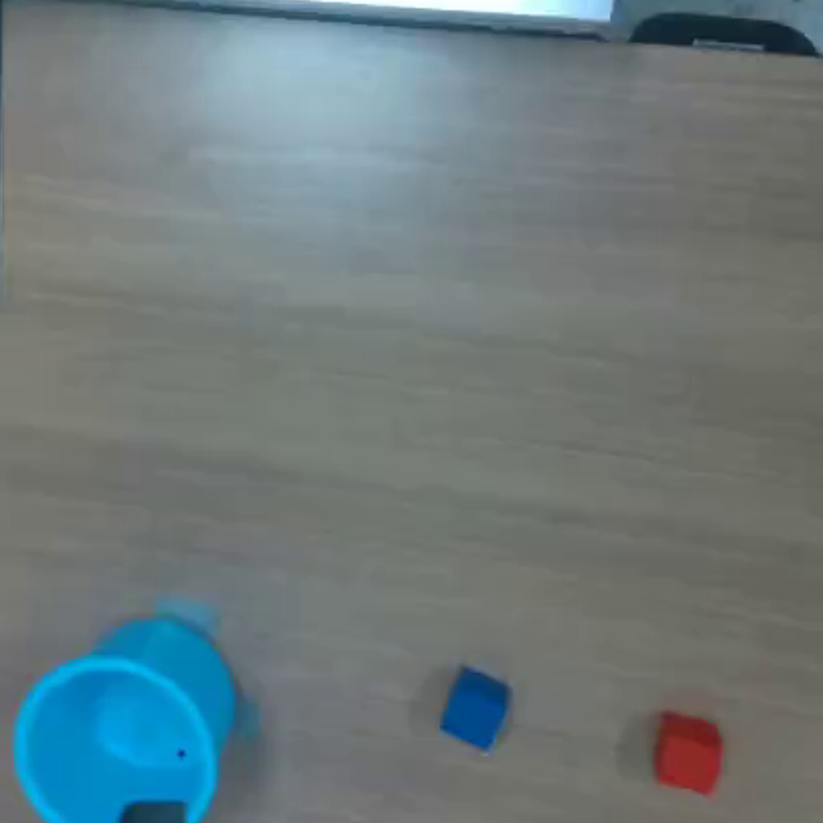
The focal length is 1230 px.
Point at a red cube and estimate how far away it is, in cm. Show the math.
Position in the image: (688, 744)
Edge pixels: (681, 787), (697, 717)
Span in pixels = sqrt((697 - 681)^2 + (787 - 717)^2) = 72 px
Physical span ≈ 3.3 cm
Depth = focal length * physical span / span in pixels = 1230 * 3.3 / 72 = 56.4 cm
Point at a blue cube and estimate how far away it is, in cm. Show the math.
Position in the image: (477, 708)
Edge pixels: (462, 741), (490, 678)
Span in pixels = sqrt((490 - 462)^2 + (741 - 678)^2) = 69 px
Physical span ≈ 3.4 cm
Depth = focal length * physical span / span in pixels = 1230 * 3.4 / 69 = 60.6 cm
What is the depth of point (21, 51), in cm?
59.7
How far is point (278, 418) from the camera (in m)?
0.609
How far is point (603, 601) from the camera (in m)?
0.595
